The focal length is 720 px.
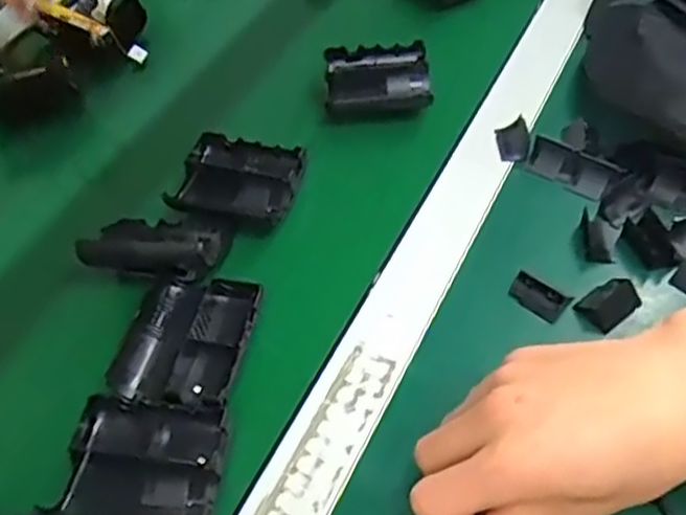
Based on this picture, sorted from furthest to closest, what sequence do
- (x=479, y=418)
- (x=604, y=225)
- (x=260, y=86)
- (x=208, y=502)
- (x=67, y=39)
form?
(x=260, y=86)
(x=67, y=39)
(x=604, y=225)
(x=208, y=502)
(x=479, y=418)

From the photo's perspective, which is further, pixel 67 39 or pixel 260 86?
pixel 260 86

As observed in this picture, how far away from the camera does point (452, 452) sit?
12.52 inches

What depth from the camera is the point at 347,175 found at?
0.55 m

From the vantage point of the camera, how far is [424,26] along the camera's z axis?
2.040 feet

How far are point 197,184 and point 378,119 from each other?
0.459 feet

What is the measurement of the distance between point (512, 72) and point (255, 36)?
0.896 feet

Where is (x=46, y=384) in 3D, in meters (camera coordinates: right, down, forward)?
(-0.344, 0.148, 0.835)

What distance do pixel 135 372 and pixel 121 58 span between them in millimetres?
308

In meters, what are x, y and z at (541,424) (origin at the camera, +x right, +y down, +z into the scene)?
(0.081, 0.068, 0.294)

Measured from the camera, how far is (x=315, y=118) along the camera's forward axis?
0.53m

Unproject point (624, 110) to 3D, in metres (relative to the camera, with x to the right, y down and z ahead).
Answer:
(0.185, -0.096, 0.471)

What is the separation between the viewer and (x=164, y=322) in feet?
1.40

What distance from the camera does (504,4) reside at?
2.104 feet

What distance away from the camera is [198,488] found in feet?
1.17

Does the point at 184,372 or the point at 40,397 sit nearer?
the point at 184,372

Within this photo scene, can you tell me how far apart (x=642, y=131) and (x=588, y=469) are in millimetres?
268

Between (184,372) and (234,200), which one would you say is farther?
(234,200)

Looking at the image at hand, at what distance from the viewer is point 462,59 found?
638 mm

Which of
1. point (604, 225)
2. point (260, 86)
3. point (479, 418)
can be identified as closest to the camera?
point (479, 418)

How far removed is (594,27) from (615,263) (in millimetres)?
217

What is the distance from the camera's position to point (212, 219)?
1.517 feet

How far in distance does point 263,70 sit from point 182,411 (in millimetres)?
478
